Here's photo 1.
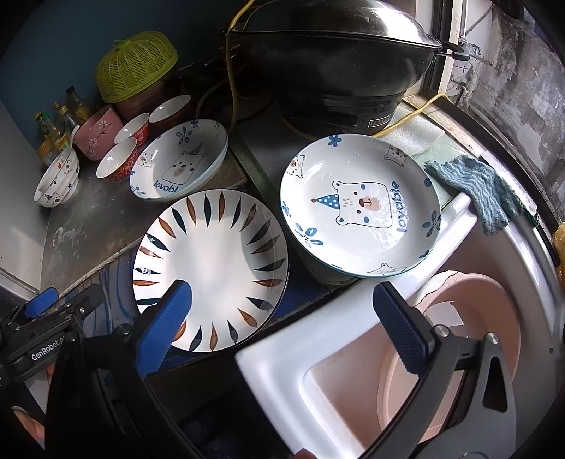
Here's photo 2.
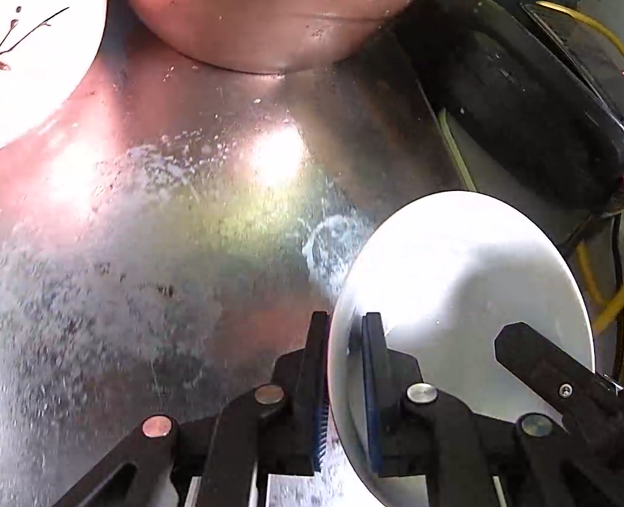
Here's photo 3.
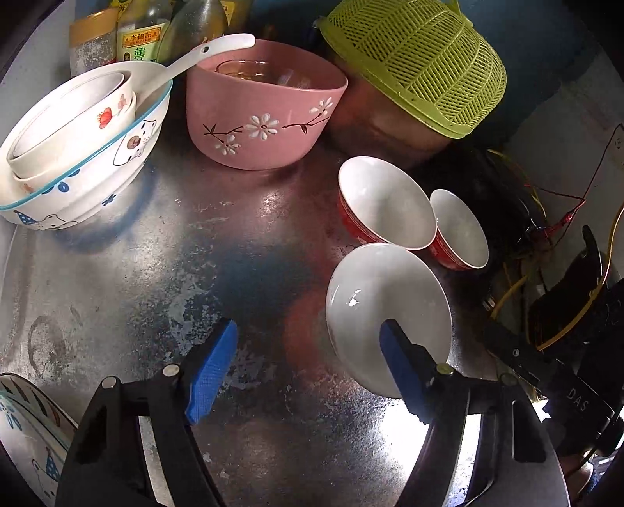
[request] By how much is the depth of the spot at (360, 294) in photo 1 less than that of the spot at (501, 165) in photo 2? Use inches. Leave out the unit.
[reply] 1.7
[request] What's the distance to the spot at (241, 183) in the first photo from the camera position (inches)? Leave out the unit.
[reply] 12.1
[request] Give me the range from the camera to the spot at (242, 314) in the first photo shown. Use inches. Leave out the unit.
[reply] 8.4
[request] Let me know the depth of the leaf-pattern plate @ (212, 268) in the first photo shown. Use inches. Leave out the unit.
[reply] 9.8
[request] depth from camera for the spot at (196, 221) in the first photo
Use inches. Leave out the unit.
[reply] 11.1
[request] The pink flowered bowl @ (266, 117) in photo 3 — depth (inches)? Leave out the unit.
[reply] 6.1
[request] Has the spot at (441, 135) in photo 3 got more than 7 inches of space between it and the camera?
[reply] Yes
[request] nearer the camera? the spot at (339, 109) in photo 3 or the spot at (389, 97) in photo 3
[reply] spot at (389, 97) in photo 3
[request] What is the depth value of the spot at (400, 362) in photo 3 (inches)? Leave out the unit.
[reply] 3.5
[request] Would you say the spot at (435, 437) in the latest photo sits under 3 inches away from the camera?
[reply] Yes
